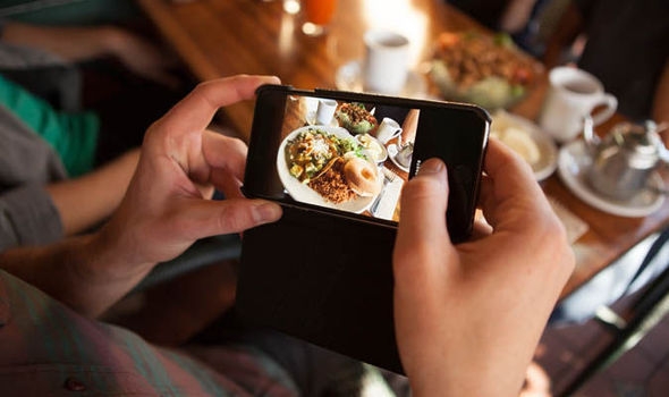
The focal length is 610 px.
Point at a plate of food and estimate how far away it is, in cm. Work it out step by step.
Pixel: (481, 69)
Edges: (430, 61), (535, 78)
Size in the image = √((535 − 430)² + (78 − 61)²) = 106 px
Real size ≈ 16.5 cm
Depth = focal length × real size ÷ size in the image = 610 × 16.5 ÷ 106 = 95.0 cm
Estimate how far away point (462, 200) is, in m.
0.56
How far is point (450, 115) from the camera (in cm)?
55.3
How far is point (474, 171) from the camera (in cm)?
55.1
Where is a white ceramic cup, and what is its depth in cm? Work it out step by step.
Pixel: (574, 102)
Edges: (542, 128), (599, 81)
Size in the image = √((599 − 542)² + (128 − 81)²) = 74 px
Real size ≈ 11.0 cm
Depth = focal length × real size ÷ size in the image = 610 × 11.0 ÷ 74 = 90.7 cm
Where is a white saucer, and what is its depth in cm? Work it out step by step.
Pixel: (356, 82)
Edges: (336, 75), (426, 87)
Size in the image = √((426 − 336)² + (87 − 75)²) = 91 px
Real size ≈ 14.7 cm
Depth = focal length × real size ÷ size in the image = 610 × 14.7 ÷ 91 = 98.5 cm
